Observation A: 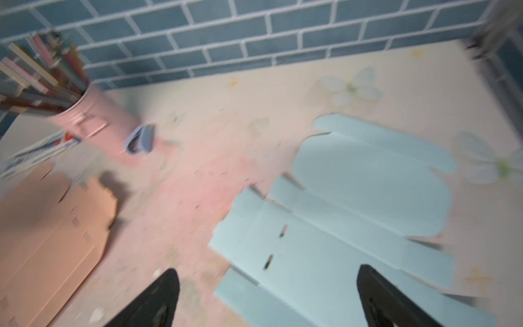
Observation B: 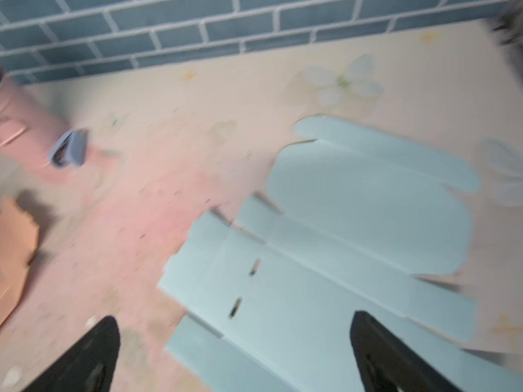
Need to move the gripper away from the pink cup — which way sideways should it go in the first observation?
Right.
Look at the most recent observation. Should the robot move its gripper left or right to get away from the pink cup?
Right.
